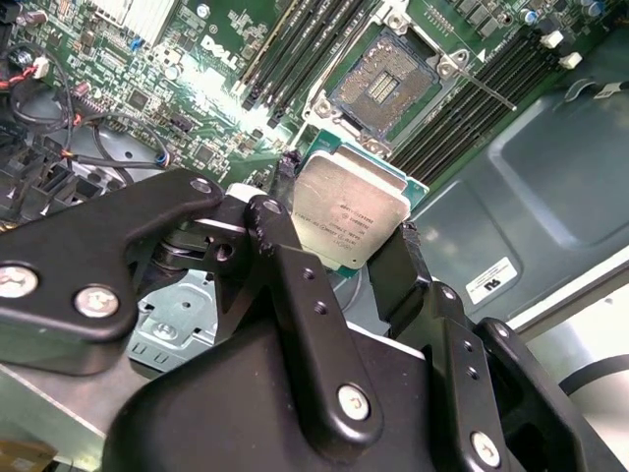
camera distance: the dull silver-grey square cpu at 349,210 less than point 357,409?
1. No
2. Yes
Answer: 1. No
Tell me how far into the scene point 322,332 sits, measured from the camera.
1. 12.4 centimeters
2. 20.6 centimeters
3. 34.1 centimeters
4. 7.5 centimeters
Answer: 4. 7.5 centimeters
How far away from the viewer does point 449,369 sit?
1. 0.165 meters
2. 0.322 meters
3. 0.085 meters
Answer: 3. 0.085 meters
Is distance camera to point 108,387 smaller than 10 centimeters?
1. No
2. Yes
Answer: 2. Yes
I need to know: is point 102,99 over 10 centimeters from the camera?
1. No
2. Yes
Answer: 2. Yes
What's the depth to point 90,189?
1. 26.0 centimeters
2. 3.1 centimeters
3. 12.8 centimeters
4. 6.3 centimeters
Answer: 1. 26.0 centimeters
